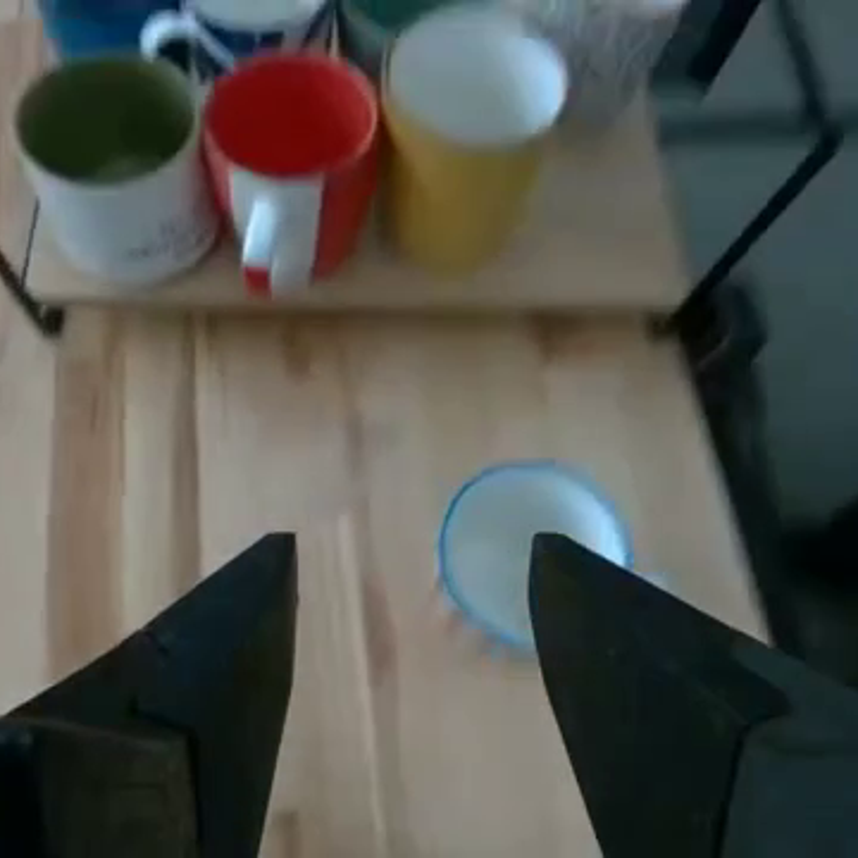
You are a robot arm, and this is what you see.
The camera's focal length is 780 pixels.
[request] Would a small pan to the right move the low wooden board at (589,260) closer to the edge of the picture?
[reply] No
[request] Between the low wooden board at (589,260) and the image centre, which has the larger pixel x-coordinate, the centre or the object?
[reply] The object
